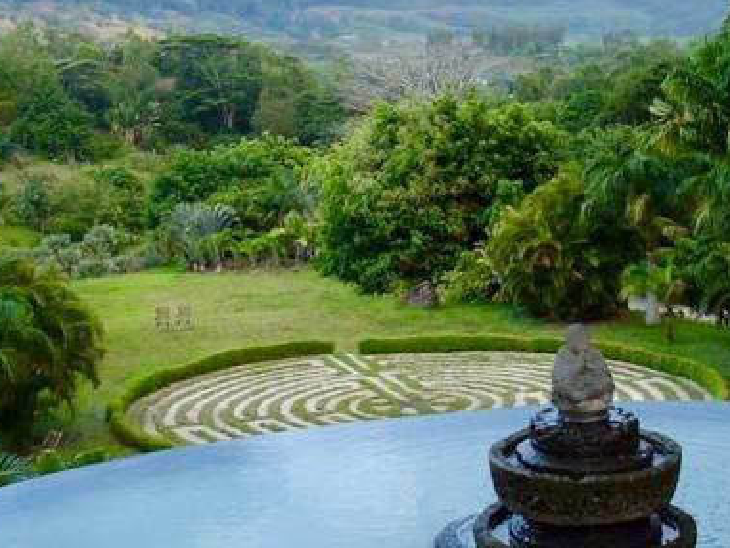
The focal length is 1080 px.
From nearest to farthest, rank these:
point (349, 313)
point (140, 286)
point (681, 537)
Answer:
point (681, 537) < point (349, 313) < point (140, 286)

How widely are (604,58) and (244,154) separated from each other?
41.0 metres

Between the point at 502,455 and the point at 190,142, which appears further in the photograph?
the point at 190,142

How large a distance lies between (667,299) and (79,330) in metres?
8.93

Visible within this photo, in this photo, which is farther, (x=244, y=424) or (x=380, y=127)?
(x=380, y=127)

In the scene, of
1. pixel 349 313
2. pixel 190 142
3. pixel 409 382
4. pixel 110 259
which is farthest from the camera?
pixel 190 142

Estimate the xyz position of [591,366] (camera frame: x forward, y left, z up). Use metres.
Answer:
(3.92, -0.81, -0.33)

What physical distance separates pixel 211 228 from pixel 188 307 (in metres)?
7.85

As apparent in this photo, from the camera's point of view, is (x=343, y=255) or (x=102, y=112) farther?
(x=102, y=112)

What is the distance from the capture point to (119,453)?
1230 centimetres

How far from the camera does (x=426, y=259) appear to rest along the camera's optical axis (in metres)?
22.1

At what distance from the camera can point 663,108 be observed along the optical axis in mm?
17324

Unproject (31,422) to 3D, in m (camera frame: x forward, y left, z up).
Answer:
(12.65, 3.94, -1.75)

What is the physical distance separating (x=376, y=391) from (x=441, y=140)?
859cm

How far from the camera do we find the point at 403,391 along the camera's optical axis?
14900 millimetres

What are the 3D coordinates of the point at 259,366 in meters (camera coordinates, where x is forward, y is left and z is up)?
(16.93, 1.66, -1.46)

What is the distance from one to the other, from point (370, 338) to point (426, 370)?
214 cm

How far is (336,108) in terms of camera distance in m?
48.3

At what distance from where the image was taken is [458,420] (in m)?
8.29

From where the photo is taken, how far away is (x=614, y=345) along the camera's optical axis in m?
16.1

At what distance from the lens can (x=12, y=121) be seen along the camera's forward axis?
50500 millimetres

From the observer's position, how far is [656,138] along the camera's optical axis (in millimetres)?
17280

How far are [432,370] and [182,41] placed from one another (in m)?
46.6
